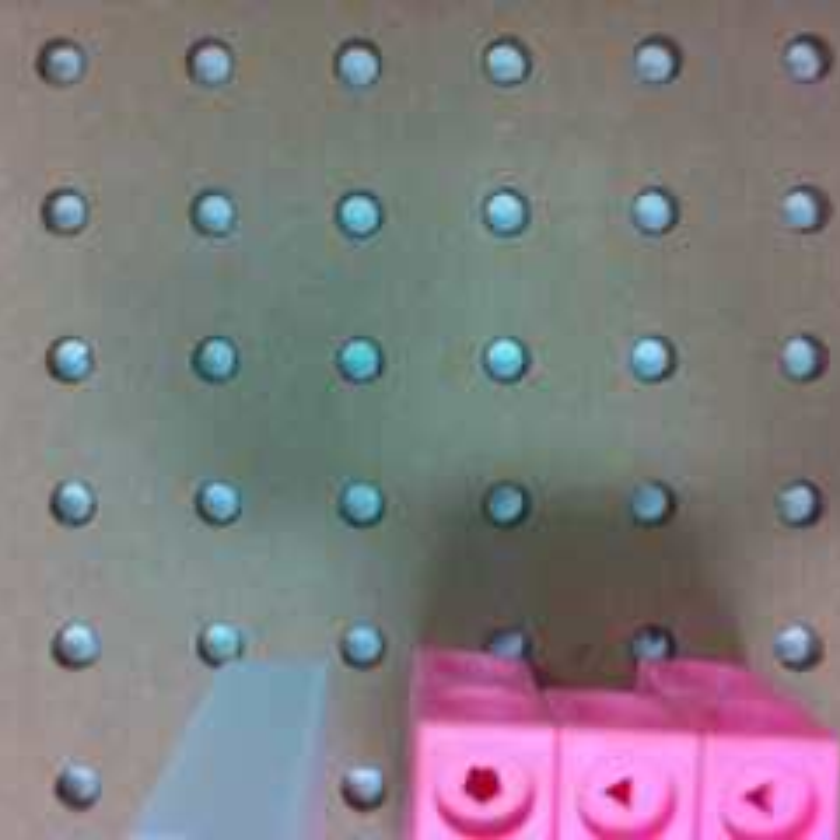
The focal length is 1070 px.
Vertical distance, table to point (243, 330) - 0 cm
